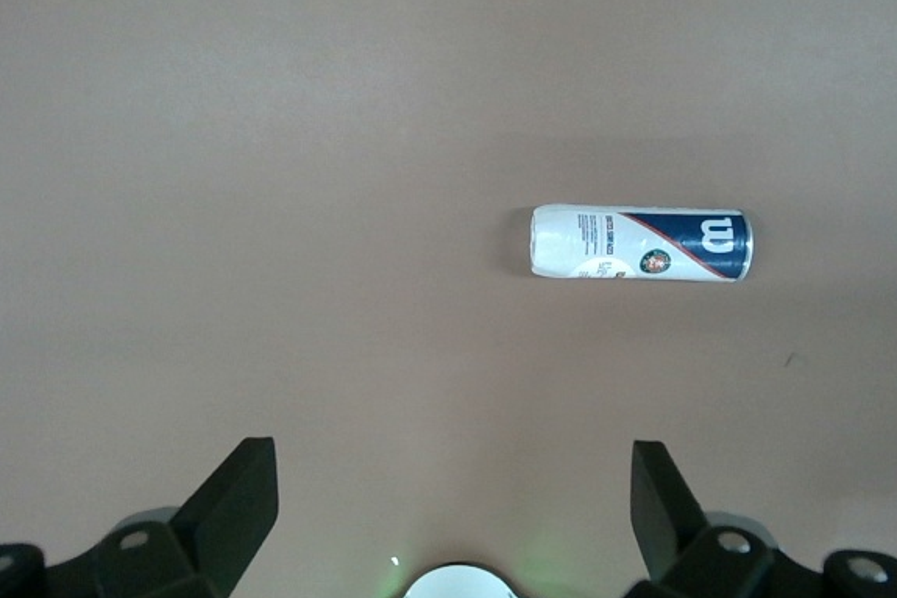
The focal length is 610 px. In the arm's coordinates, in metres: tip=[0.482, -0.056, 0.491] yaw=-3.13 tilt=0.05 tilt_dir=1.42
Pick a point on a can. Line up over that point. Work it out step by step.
Can: pixel (577, 241)
Spot straight below the gripper: (486, 240)
Gap right in the image ≈ 0.089 m
Gap up in the image ≈ 0.008 m
Image right, in the arm's axes = (cos(yaw), sin(yaw)) = (cos(-3.13), sin(-3.13)) = (-1.000, -0.012)
Image up, in the arm's axes = (-sin(yaw), cos(yaw)) = (0.012, -1.000)
Move = gap right × image right + gap up × image up = 0.089 × (-1.000, -0.012) + 0.008 × (0.012, -1.000) = (-0.089, -0.009) m
New position = tip + move = (0.482, -0.056) + (-0.089, -0.009) = (0.393, -0.065) m
Distance to move = √((-0.089)² + (-0.009)²) = 0.089 m
Lined up before moving (within 0.02 m)? 0.089 ≥ 0.02, so no
